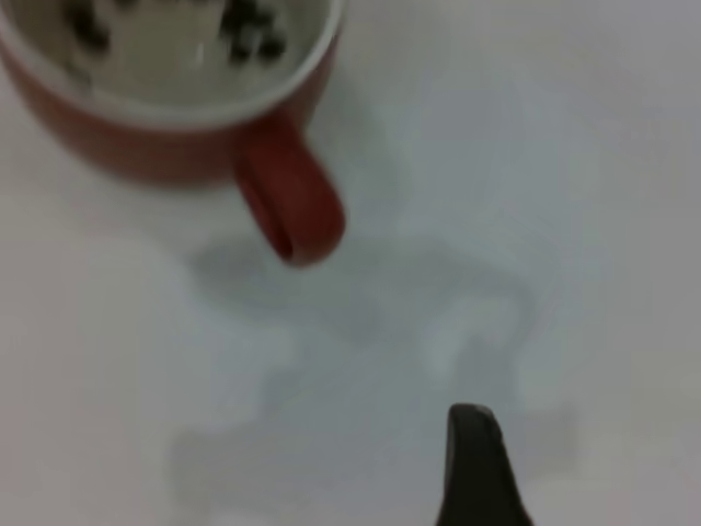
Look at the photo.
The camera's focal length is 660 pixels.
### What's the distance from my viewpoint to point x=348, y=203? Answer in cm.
25.5 centimetres

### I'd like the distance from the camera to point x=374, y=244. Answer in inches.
10.1 inches

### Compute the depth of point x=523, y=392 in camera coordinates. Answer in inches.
10.6 inches

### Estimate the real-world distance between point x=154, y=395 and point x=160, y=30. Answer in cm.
13.0 centimetres

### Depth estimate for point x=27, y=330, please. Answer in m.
0.227 metres

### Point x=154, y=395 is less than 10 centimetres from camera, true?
no

